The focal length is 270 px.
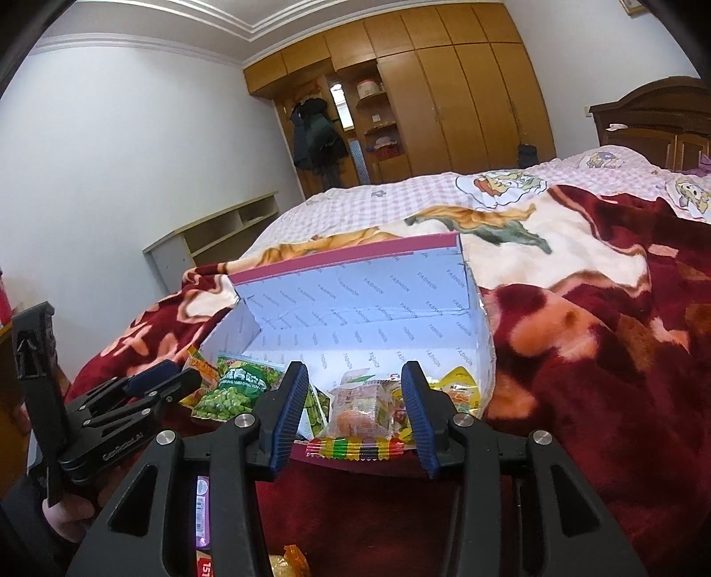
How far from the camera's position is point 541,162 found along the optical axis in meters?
2.11

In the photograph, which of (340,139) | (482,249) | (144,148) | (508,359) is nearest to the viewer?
(508,359)

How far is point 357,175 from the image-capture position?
3.03 m

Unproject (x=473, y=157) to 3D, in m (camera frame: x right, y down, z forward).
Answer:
(1.199, -1.428, 2.318)

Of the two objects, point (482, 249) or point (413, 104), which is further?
point (413, 104)

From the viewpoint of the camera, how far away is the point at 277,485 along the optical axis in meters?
0.15

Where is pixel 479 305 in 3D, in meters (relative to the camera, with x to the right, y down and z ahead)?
(0.090, 0.005, 0.184)

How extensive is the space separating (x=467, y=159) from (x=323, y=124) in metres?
1.60

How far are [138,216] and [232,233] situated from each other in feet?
2.24

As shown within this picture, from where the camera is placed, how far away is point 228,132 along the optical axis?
6.961ft

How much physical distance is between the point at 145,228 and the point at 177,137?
2.760 feet

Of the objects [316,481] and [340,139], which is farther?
[340,139]

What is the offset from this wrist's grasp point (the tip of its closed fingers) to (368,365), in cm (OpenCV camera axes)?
(1.1, 2.3, 11.3)

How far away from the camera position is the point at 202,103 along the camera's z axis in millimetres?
1744

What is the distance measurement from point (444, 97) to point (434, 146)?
1.852ft

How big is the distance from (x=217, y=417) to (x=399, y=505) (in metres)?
0.13

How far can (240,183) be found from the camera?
2.28m

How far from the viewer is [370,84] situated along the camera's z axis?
2366 mm

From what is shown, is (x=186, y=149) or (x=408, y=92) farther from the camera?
(x=408, y=92)

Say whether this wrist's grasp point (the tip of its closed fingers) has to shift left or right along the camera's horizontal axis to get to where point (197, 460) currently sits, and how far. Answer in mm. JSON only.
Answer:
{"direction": "left", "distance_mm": 48}

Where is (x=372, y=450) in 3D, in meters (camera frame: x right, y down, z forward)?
(0.009, 0.074, 0.119)

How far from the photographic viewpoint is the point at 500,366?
0.18 m

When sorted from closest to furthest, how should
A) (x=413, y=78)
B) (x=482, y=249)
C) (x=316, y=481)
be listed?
(x=316, y=481) → (x=482, y=249) → (x=413, y=78)

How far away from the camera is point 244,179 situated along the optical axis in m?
2.35

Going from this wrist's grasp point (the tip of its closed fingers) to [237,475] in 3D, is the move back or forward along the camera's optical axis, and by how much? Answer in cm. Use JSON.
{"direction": "back", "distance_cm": 7.6}

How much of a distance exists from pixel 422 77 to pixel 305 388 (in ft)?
9.93

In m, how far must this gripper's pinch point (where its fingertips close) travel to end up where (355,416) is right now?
0.02
